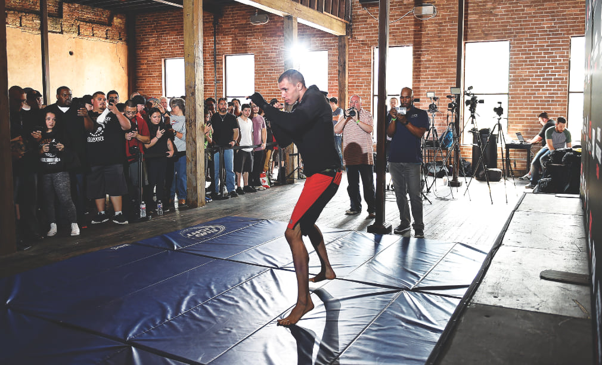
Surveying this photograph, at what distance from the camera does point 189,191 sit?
733cm

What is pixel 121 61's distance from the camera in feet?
47.3

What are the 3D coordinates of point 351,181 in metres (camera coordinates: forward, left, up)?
(6.89, -0.70, 0.02)

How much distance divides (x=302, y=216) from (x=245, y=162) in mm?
5636

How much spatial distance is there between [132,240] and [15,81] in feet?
27.6

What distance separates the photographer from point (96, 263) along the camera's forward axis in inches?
172

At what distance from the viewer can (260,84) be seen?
1345 cm

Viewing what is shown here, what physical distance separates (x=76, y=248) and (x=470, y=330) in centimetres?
413

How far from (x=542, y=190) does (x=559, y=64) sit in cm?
398

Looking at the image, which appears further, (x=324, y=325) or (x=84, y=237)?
(x=84, y=237)

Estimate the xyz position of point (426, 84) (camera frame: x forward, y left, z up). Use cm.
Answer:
(1179, -300, 235)

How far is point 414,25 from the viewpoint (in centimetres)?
1178

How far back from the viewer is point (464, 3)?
1052cm

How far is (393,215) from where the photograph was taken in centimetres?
680

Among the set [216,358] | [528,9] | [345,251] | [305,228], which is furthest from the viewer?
[528,9]

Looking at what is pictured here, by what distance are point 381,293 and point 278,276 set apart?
875 mm

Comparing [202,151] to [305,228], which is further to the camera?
[202,151]

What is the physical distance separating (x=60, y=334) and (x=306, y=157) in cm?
190

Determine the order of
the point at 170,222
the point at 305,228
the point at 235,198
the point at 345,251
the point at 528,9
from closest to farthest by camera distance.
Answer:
the point at 305,228
the point at 345,251
the point at 170,222
the point at 235,198
the point at 528,9

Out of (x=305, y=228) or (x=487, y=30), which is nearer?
(x=305, y=228)

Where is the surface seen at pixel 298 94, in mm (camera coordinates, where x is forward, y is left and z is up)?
(3469, 15, 619)

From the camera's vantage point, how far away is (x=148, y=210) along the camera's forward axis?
6.75 metres

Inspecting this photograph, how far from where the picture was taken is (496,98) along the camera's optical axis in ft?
37.3
